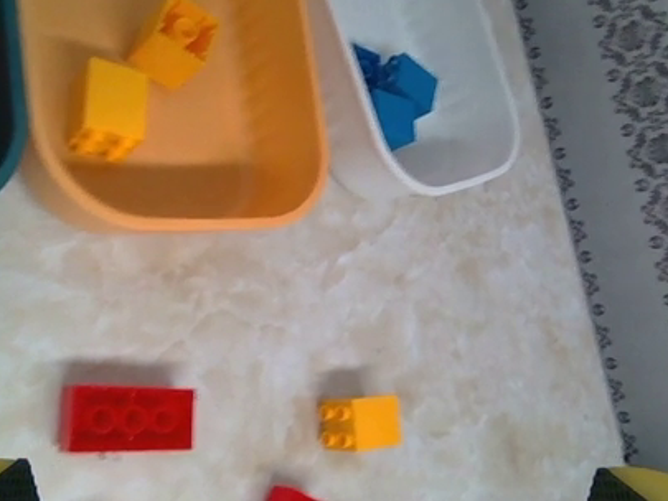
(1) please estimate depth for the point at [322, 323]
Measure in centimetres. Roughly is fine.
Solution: 43 cm
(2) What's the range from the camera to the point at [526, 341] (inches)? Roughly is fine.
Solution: 22 in
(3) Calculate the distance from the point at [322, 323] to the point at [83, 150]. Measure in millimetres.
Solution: 185 mm
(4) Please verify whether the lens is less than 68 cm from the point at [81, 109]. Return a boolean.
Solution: true
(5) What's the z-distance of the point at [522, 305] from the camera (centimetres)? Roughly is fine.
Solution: 58 cm
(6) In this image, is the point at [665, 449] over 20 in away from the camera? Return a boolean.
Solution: true
